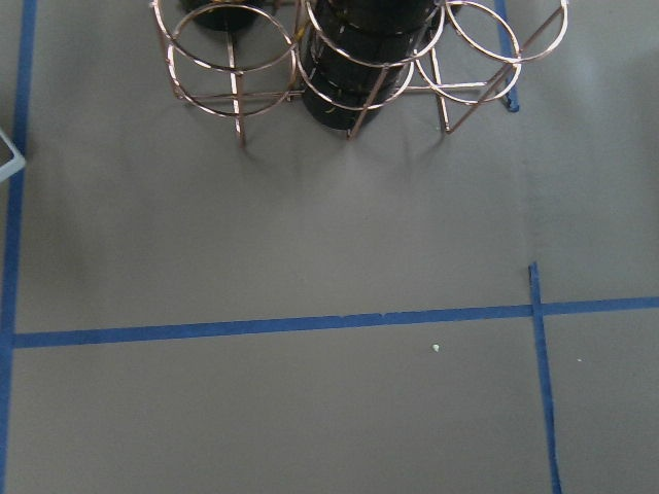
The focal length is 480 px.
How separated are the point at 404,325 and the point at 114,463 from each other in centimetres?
22.8

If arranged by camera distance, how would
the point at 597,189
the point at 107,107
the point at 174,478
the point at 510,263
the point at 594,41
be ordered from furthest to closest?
1. the point at 594,41
2. the point at 597,189
3. the point at 510,263
4. the point at 107,107
5. the point at 174,478

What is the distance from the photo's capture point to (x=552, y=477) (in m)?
0.38

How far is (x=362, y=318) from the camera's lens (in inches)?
14.63

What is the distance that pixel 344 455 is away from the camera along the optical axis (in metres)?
0.35

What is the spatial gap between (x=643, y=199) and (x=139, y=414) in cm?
45.8

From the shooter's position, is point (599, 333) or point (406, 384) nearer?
point (406, 384)

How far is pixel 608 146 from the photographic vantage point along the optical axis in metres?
0.44

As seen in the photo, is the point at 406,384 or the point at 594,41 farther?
the point at 594,41

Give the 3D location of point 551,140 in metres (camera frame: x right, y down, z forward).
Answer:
(0.197, -0.098, 0.427)

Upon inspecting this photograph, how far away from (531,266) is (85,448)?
1.197 ft

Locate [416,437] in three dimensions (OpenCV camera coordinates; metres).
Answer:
(0.066, 0.143, 0.363)

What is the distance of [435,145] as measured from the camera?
0.41 m

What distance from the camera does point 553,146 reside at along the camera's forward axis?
1.398 ft

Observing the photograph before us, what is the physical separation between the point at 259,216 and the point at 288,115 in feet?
0.29

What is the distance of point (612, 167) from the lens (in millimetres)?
434

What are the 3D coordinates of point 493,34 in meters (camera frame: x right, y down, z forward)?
(0.149, -0.197, 0.436)

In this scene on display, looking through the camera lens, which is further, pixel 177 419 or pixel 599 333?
pixel 599 333

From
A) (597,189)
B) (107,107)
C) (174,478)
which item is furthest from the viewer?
(597,189)

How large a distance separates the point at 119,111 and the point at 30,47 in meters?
0.08

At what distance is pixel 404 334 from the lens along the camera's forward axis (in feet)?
1.23

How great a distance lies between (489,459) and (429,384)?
7.4 cm

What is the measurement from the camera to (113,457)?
1.066 ft
